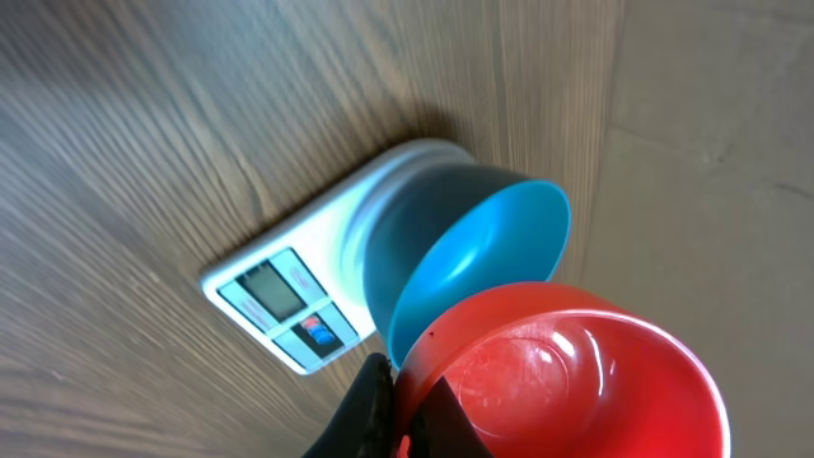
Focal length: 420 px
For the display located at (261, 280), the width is 22 mm.
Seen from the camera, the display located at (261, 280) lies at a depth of 275 mm.
